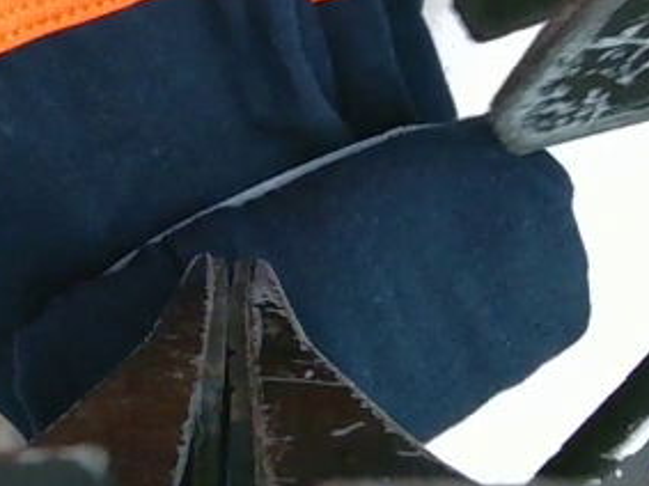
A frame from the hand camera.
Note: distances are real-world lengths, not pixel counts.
How far is point (x=134, y=179) away from point (x=391, y=26)?
5.7cm.
Compute the depth of point (x=58, y=51) in camera coordinates.
13.4cm.
How much more distant from the viewpoint is point (x=271, y=140) than point (x=184, y=441)?
7.5cm.
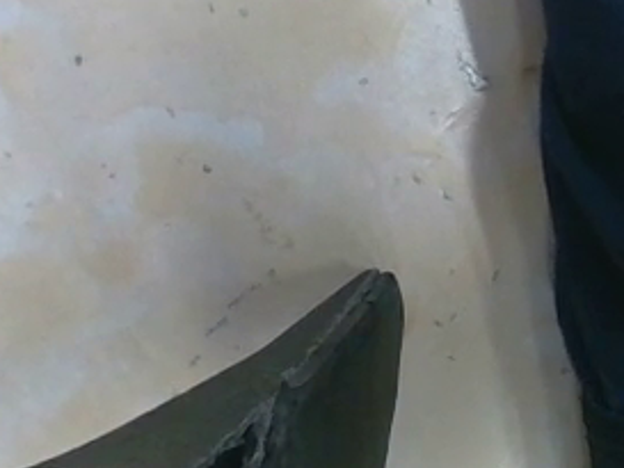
How far is point (x=540, y=384) away from point (x=113, y=46)?
8.5cm.
Compute the depth of point (x=540, y=384) in camera coordinates.
16.5cm.
